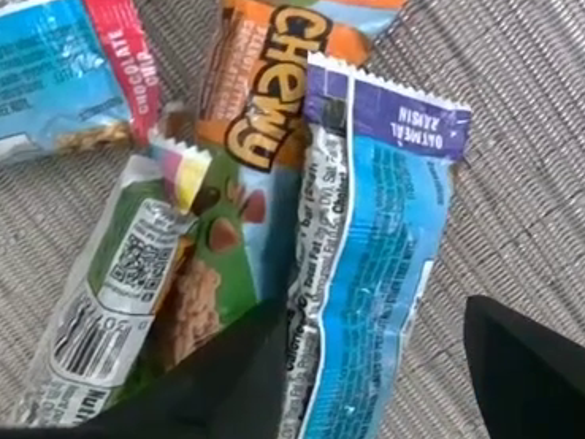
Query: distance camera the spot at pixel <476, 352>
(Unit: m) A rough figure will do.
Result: 0.09 metres
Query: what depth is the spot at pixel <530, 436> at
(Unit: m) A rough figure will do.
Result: 0.07 metres
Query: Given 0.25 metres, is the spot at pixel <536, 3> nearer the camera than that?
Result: yes
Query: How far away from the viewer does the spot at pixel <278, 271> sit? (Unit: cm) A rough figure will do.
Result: 10 centimetres
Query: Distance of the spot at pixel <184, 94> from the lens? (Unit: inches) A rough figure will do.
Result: 5 inches
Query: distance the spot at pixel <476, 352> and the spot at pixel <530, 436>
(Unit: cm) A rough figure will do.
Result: 2 centimetres
